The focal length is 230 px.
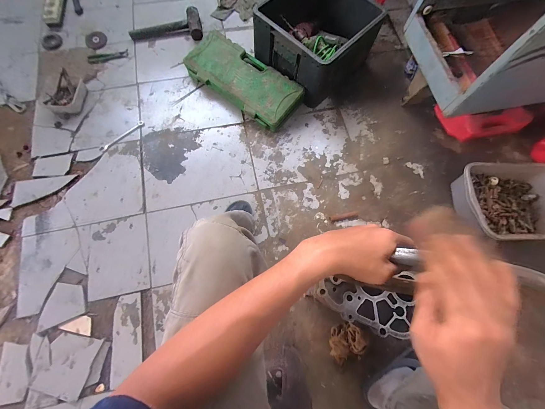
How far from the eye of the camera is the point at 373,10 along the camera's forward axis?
2.816 ft

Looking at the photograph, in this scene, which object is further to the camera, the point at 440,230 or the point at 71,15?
the point at 71,15

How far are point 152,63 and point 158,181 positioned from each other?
21.85 inches

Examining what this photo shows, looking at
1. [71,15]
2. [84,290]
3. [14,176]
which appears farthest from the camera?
[71,15]

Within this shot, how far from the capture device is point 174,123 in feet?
3.03

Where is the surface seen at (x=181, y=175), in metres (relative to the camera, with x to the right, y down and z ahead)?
(-0.337, -0.106, 0.862)

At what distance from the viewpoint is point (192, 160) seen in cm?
89.2

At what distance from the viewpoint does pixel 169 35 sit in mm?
1027

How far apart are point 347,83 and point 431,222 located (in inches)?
35.32

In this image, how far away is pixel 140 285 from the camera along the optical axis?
74.3 centimetres

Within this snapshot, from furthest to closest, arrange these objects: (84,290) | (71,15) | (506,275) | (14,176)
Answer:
1. (71,15)
2. (14,176)
3. (84,290)
4. (506,275)

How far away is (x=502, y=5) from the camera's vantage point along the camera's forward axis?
81.4cm

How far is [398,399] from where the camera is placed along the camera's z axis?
1.784 ft

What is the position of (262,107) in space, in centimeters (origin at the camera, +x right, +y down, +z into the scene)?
(-3.9, -36.0, 87.0)

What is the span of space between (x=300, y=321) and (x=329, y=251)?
571 millimetres

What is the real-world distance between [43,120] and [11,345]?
2.395ft

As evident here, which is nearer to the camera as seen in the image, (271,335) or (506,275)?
(506,275)

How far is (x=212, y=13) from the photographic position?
3.515ft

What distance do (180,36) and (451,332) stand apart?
1.33 meters

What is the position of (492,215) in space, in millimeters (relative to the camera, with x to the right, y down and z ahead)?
(738, 36, 783)

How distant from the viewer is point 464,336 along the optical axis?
0.21 m

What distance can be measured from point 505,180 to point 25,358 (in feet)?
5.43

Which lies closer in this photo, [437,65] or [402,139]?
[437,65]
